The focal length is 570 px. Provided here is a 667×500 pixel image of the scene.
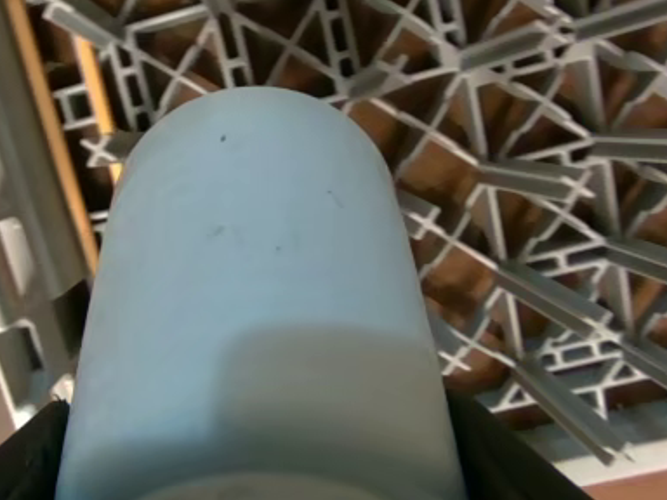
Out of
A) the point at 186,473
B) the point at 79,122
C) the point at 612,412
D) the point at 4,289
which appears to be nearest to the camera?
the point at 186,473

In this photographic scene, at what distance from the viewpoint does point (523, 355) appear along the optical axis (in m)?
0.30

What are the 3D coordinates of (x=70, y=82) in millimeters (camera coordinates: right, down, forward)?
(-128, -82, 257)

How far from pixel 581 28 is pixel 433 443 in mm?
249

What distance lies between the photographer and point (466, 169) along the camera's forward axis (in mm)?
297

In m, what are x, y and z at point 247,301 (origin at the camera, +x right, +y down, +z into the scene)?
(-0.012, 0.007, 0.074)

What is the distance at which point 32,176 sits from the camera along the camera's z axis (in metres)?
0.23

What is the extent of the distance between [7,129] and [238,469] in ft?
0.69

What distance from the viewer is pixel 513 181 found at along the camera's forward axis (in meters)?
0.25

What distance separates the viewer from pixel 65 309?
0.782ft

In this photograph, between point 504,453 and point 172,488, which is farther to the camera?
point 504,453

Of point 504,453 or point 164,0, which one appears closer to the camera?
point 504,453

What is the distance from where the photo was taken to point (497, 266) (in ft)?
0.96

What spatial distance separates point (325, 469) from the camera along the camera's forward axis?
67 mm

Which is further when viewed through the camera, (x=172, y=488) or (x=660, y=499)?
(x=660, y=499)

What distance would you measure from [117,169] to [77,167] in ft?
0.08

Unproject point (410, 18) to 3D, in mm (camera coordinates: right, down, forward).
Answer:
(33, -104, 258)

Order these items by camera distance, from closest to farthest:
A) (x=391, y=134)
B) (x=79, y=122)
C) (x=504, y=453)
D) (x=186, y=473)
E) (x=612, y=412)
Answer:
(x=186, y=473)
(x=504, y=453)
(x=79, y=122)
(x=391, y=134)
(x=612, y=412)

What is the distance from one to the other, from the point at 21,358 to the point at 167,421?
170 millimetres

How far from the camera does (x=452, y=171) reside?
11.67 inches

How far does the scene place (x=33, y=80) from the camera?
241mm

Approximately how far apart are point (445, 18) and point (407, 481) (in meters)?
0.24

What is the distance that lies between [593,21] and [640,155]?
62 millimetres
